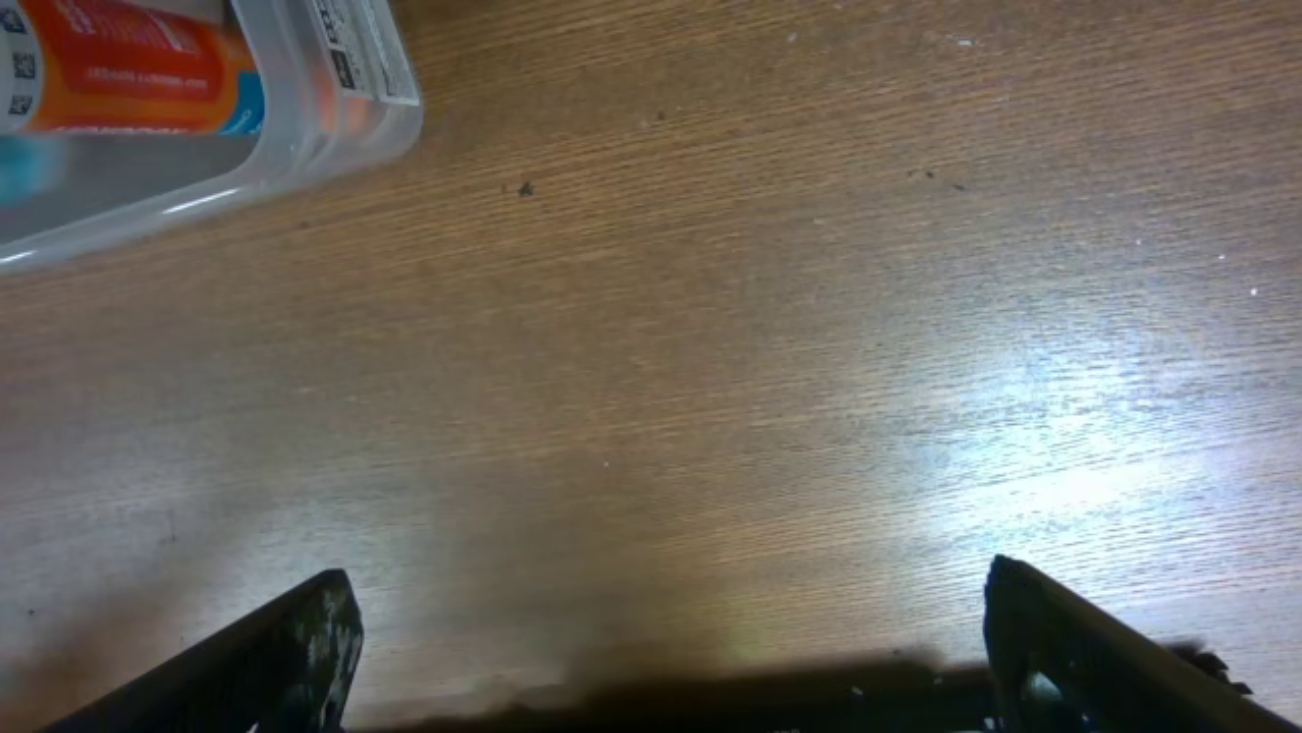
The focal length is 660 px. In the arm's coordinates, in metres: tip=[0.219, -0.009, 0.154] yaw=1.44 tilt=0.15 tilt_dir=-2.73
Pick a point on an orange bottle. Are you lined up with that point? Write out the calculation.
Orange bottle: at (114, 68)
Where the gripper would land: (681, 328)
Offset right in the image ≈ -0.110 m
Offset up in the image ≈ 0.078 m
Image right, in the arm's axes = (cos(yaw), sin(yaw)) = (cos(1.44), sin(1.44)) = (0.130, 0.991)
Image up, in the arm's axes = (-sin(yaw), cos(yaw)) = (-0.991, 0.130)
Move = offset right × image right + offset up × image up = -0.110 × (0.130, 0.991) + 0.078 × (-0.991, 0.130) = (-0.092, -0.099) m
New position = tip + move = (0.219, -0.009) + (-0.092, -0.099) = (0.127, -0.108) m
Length of the move = √((-0.092)² + (-0.099)²) = 0.135 m
Lined up (within 0.02 m)? 0.135 ≥ 0.02, so no
